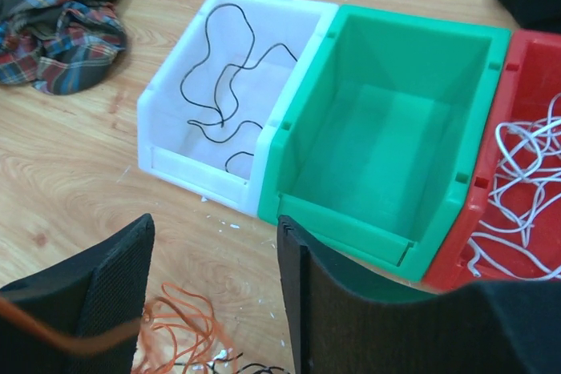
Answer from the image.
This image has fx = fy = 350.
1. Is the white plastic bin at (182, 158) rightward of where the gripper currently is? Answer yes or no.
No.
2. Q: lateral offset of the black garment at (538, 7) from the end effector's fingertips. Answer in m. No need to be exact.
Right: 0.27 m.
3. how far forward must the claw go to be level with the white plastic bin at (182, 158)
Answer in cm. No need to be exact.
12 cm.
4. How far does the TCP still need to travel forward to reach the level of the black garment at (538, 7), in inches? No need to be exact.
9 in.
